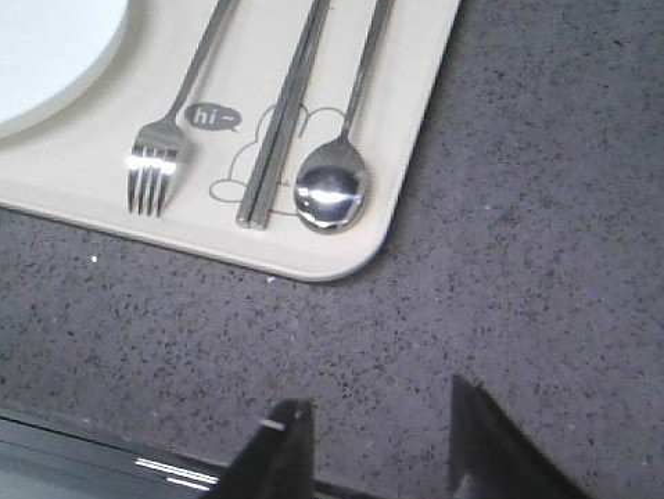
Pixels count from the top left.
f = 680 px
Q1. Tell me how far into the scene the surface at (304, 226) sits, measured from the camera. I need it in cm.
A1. The surface at (304, 226) lies at roughly 34.3cm from the camera.

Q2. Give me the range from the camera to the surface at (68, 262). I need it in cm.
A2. Seen from the camera, the surface at (68, 262) lies at a depth of 34.7cm.

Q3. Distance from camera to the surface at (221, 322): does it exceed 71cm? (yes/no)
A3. no

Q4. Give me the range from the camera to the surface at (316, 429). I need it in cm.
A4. From the viewpoint of this photo, the surface at (316, 429) is 29.7cm away.

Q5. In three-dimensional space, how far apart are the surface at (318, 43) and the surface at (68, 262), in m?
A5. The Euclidean distance from the surface at (318, 43) to the surface at (68, 262) measures 0.181m.

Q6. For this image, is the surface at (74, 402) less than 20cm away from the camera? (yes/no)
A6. no

